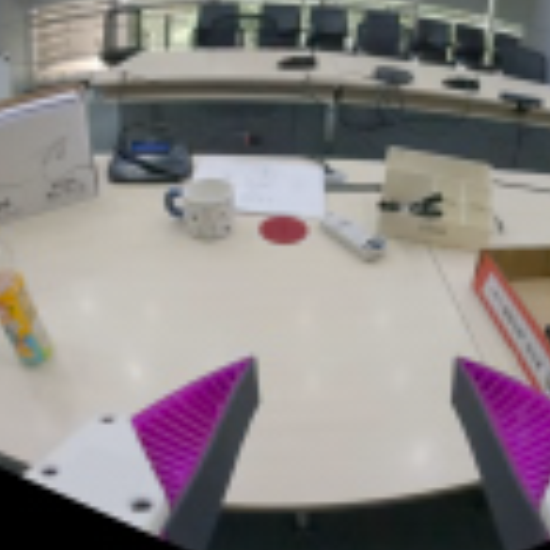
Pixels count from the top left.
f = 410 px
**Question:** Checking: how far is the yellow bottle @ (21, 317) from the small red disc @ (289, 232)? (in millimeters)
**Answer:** 498 millimeters

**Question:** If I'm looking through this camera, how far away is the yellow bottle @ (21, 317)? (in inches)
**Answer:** 17.5 inches

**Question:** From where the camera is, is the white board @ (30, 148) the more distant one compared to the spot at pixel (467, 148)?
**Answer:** Nope

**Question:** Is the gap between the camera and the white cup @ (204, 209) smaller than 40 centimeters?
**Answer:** Nope

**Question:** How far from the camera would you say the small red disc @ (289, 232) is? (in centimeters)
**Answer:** 76.4 centimeters

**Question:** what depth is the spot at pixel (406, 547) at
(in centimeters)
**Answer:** 103.6 centimeters

